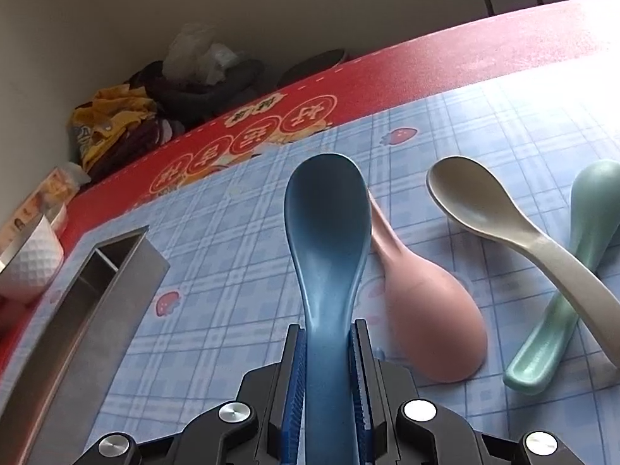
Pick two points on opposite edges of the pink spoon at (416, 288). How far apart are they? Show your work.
Real size ≈ 3.1 cm
Edge pixels: (386, 314), (442, 268)
Apparent size = √((442 − 386)² + (314 − 268)²) = 72 px
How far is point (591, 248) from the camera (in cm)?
14.2
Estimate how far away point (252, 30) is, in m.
1.114
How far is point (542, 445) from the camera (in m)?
0.062
